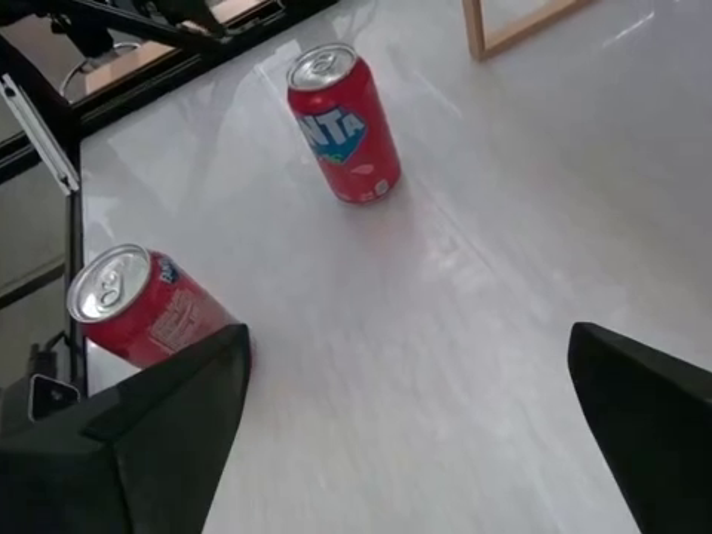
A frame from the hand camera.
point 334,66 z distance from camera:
341 millimetres
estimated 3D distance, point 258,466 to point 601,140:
362 millimetres
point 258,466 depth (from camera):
327 millimetres
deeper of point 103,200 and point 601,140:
point 103,200
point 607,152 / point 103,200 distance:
530 millimetres
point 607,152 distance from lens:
380 millimetres
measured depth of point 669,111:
383 millimetres
